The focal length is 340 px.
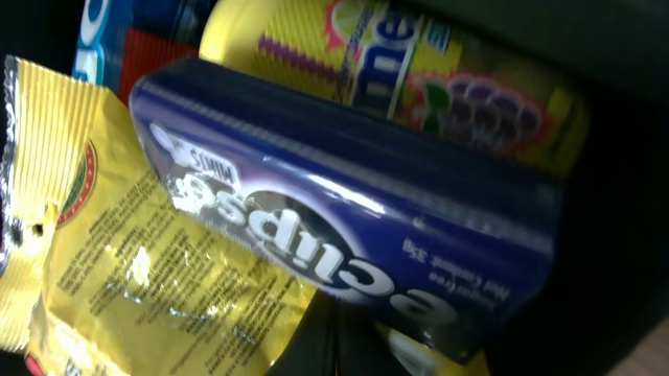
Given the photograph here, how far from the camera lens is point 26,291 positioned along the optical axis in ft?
0.41

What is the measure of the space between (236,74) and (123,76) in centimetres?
8.1

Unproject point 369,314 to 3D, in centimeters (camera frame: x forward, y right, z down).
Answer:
(7.4, 0.8, 2.8)

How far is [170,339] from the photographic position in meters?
0.09

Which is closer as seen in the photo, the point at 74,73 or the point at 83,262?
the point at 83,262

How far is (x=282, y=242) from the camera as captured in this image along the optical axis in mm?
71

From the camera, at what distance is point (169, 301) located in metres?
0.10

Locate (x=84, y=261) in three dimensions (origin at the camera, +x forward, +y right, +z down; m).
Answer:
(0.098, -0.072, 0.022)

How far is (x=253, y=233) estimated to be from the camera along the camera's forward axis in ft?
0.24

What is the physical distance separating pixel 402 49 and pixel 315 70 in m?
0.02

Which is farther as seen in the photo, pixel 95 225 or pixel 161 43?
pixel 161 43

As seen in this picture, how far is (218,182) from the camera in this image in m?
0.07

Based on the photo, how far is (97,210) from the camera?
0.10 meters

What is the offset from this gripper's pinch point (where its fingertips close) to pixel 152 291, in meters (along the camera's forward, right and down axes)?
(0.001, -0.051, -0.005)

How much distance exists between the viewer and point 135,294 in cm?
9.6

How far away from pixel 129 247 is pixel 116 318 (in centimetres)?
2.0

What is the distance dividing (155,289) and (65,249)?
3.1 centimetres

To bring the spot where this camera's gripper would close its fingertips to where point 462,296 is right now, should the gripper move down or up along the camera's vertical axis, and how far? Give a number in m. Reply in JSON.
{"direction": "up", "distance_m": 0.017}

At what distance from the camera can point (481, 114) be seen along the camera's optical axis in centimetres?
6.5

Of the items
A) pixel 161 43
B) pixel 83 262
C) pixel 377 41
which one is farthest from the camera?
pixel 161 43

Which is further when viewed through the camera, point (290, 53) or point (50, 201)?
point (50, 201)

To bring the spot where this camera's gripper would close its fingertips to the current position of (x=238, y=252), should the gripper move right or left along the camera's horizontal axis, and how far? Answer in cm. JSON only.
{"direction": "left", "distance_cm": 2.6}

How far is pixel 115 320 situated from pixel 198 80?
74 mm

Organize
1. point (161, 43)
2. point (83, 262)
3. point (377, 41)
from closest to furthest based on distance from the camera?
point (377, 41) < point (83, 262) < point (161, 43)

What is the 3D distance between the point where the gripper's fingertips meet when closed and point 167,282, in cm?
4.7

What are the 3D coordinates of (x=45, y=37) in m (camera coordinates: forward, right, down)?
(0.129, -0.110, -0.057)
